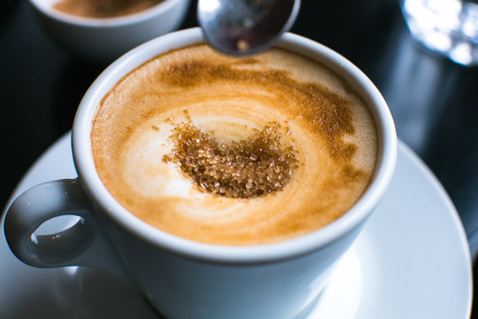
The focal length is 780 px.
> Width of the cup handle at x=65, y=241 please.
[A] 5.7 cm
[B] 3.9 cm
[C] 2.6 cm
[C]
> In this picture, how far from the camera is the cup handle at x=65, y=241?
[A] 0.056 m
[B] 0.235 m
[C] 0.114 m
[B]
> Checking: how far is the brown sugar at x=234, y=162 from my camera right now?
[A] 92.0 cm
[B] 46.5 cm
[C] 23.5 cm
[C]
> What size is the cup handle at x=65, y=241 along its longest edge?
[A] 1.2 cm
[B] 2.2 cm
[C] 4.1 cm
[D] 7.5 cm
[C]
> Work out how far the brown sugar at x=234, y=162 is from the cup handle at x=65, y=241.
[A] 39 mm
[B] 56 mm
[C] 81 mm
[B]
